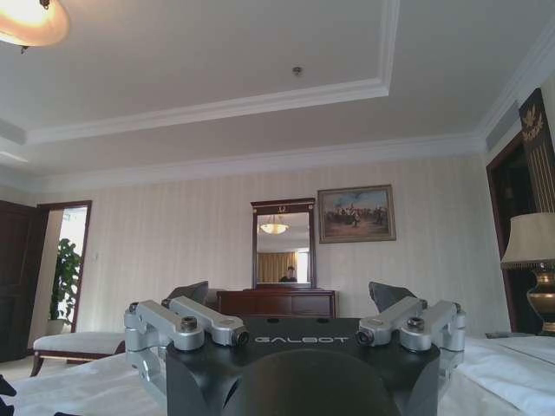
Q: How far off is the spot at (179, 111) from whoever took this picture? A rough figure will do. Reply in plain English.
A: The distance from the camera to the spot at (179, 111) is 3.4 m.
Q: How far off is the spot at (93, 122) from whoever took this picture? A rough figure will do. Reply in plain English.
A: The distance from the camera to the spot at (93, 122) is 3.6 m.
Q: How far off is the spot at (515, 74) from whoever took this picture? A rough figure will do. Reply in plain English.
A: The distance from the camera to the spot at (515, 74) is 2.6 m.
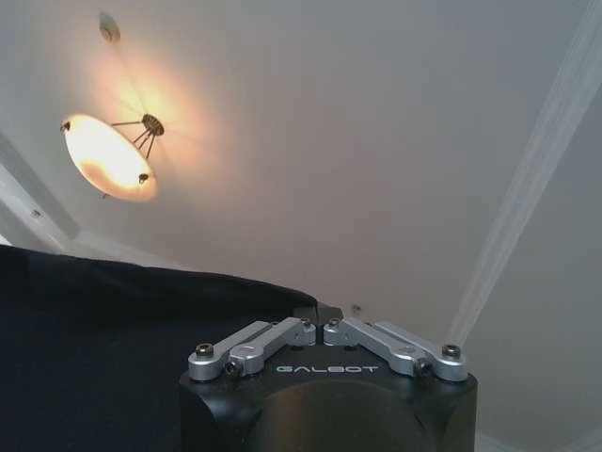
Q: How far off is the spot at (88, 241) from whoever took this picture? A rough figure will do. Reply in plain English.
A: The distance from the camera to the spot at (88, 241) is 2.5 m.
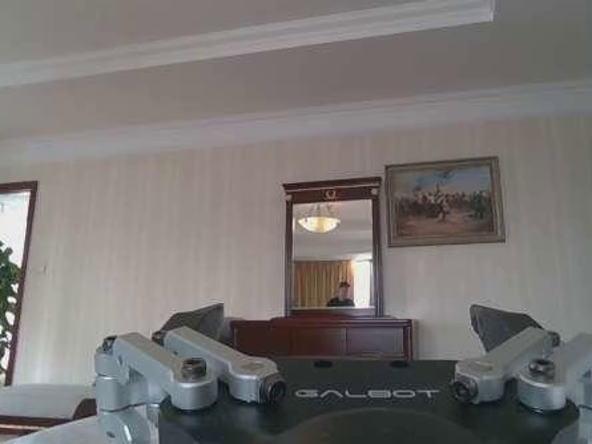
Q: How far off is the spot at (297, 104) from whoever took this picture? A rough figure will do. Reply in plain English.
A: The distance from the camera to the spot at (297, 104) is 4.0 m.
